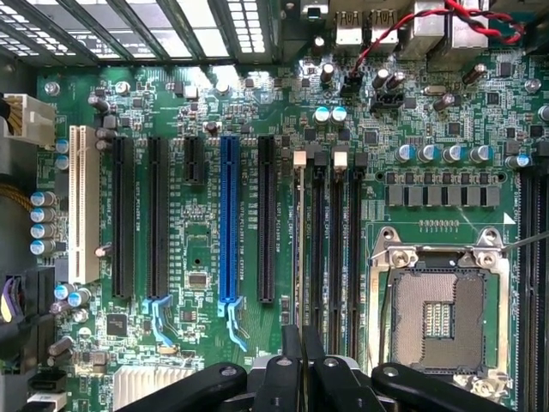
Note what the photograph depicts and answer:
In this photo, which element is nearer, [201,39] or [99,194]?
[201,39]

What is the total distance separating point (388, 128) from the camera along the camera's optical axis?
18.9cm

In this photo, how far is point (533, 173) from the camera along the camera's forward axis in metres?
0.176

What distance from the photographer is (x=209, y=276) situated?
194 mm

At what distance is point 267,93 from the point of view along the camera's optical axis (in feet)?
0.630

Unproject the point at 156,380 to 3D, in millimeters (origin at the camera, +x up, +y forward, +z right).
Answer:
(-96, 189, -66)

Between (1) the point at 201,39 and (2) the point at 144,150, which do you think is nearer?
(1) the point at 201,39

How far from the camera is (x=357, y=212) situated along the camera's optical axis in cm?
18.8

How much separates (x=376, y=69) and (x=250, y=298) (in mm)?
147

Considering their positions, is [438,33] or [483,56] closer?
[438,33]

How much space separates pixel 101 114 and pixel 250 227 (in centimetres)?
10.8

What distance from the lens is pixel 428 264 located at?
187 mm

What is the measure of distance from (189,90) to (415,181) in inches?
5.44

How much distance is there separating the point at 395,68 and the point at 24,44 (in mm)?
196

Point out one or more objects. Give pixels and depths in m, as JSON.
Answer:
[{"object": "open CPU socket", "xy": [437, 318], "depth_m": 0.186}, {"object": "ram", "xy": [299, 241], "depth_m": 0.186}]

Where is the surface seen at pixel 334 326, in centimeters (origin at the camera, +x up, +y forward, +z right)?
(-6.5, 18.9, 3.4)

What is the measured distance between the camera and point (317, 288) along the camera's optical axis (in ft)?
0.620

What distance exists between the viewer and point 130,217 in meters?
0.193
